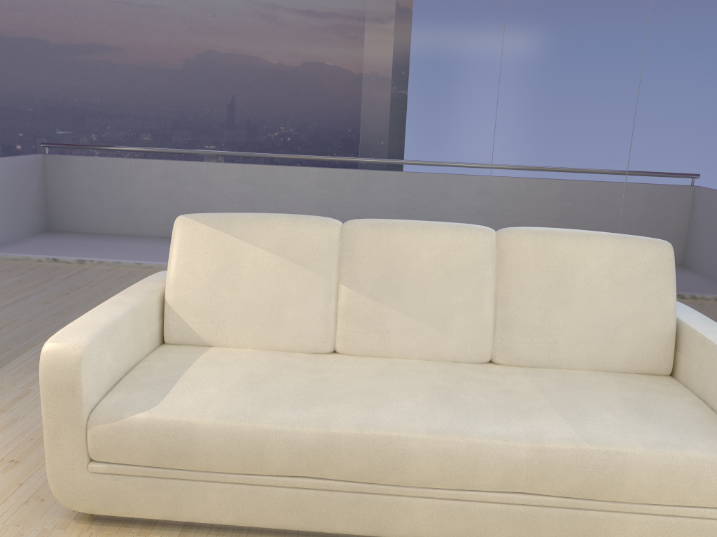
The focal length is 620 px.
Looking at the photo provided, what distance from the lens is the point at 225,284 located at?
2268 millimetres

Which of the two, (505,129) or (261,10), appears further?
(261,10)

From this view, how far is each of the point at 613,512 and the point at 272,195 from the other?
4649mm

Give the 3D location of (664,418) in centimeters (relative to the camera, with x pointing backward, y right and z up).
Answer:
(-186, 92, -45)

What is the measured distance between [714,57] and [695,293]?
5.67 feet

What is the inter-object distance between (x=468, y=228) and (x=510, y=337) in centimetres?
42

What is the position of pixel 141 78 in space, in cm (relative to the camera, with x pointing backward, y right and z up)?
(-874, -305, 268)

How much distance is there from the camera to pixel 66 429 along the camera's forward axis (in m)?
1.79

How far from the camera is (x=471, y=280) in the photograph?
2240 mm

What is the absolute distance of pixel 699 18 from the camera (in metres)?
4.33

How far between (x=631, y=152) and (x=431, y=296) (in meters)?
3.07

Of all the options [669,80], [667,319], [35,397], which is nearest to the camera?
[667,319]

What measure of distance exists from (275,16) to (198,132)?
7.32 feet

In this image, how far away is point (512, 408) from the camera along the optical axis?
6.22 feet

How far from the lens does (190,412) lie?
5.86ft

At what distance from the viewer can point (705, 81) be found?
4425mm

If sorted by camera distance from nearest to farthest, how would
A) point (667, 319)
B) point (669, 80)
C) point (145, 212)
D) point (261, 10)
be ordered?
point (667, 319) → point (669, 80) → point (145, 212) → point (261, 10)

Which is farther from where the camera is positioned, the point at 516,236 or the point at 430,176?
the point at 430,176

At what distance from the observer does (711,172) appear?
4.56 metres

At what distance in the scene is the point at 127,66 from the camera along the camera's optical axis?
28.2 feet

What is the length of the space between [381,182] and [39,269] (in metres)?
2.70

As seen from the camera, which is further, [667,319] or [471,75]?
[471,75]

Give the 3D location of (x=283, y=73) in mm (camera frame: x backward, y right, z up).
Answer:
(-10022, -1215, 3159)
